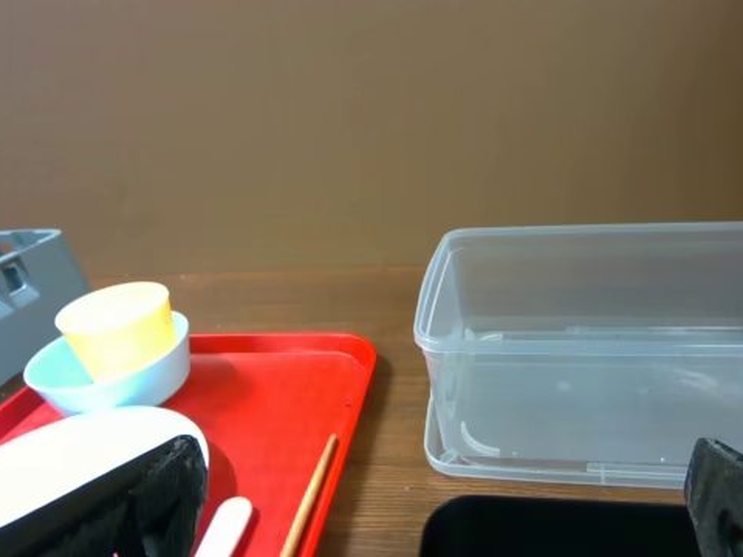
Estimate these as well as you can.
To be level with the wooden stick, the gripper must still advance 150 millimeters.
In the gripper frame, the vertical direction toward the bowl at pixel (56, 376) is down.
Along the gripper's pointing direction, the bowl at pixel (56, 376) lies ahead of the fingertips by 247 millimeters.
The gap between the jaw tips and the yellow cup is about 357 millimeters.
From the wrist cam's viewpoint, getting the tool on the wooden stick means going down.
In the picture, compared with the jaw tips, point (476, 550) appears lower.
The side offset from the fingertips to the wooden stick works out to 87 millimeters left.
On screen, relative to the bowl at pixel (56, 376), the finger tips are lower.
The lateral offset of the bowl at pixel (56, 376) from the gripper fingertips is 306 millimeters left.
